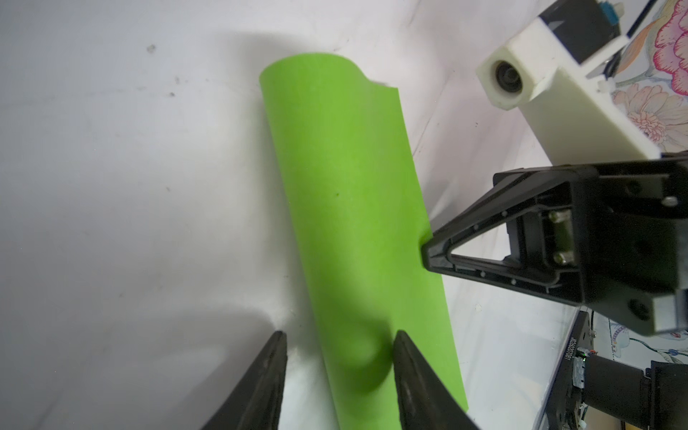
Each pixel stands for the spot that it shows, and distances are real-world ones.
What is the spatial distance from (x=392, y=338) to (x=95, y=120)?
0.124 m

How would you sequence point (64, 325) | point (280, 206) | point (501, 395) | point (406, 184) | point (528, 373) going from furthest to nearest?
point (528, 373) → point (501, 395) → point (406, 184) → point (280, 206) → point (64, 325)

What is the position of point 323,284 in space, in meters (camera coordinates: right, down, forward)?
(-0.007, 0.027, 0.093)

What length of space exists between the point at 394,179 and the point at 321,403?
0.350 ft

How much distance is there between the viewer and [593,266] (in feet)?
0.396

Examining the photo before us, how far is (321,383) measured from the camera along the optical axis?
0.372ft

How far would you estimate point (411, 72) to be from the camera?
6.03 inches

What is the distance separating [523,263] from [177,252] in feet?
0.585

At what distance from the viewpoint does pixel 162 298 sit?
0.079 meters

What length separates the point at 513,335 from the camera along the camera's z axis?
0.791ft

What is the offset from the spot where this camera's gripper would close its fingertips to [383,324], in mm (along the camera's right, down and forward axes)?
(19, -7, 5)

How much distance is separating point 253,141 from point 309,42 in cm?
5.2

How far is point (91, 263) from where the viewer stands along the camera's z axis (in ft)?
0.226

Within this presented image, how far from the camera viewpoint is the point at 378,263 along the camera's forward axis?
10.1cm

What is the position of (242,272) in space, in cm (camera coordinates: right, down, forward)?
(-3.8, 2.3, 9.4)

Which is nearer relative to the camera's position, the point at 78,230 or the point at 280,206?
the point at 78,230

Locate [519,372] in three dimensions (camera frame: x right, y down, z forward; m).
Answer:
(0.183, 0.156, 0.246)

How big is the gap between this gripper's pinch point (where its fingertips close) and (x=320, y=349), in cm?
2.4

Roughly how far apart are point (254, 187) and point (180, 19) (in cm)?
5.8

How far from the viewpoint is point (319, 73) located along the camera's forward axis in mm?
85

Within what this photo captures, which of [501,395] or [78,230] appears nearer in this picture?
[78,230]

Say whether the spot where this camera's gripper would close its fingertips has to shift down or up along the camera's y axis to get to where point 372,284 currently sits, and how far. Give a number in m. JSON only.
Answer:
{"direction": "up", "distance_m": 0.023}

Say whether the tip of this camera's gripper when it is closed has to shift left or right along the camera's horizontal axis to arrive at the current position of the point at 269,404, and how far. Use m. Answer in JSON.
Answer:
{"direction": "left", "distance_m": 0.021}

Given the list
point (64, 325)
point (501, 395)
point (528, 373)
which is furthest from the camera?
point (528, 373)

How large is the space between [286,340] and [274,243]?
0.037m

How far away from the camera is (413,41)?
6.10 inches

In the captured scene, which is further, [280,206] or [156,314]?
[280,206]
